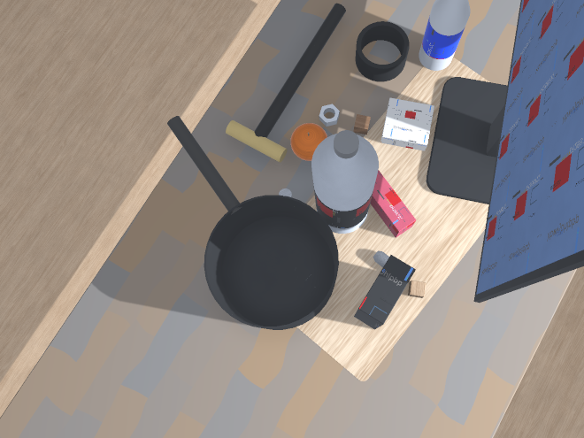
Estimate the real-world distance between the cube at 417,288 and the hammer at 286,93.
40.5 cm
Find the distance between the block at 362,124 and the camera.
96.9 cm
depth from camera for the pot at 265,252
94.9 cm
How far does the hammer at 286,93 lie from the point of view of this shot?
99.2 cm
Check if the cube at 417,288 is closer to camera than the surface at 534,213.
no
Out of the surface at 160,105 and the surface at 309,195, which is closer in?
the surface at 309,195
